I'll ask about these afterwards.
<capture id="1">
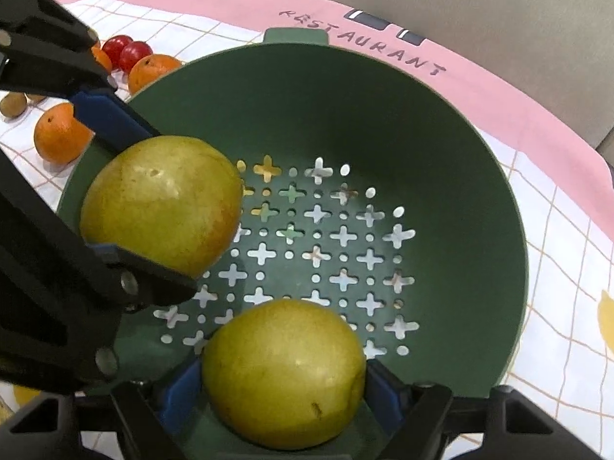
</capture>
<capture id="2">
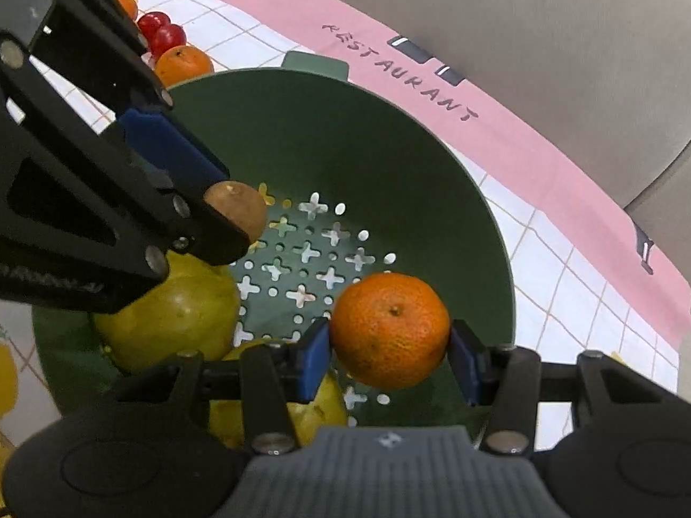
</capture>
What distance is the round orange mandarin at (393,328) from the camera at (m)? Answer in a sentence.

The round orange mandarin at (393,328) is at a depth of 0.128 m.

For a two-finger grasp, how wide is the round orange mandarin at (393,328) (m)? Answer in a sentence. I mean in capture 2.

The round orange mandarin at (393,328) measures 0.042 m across.

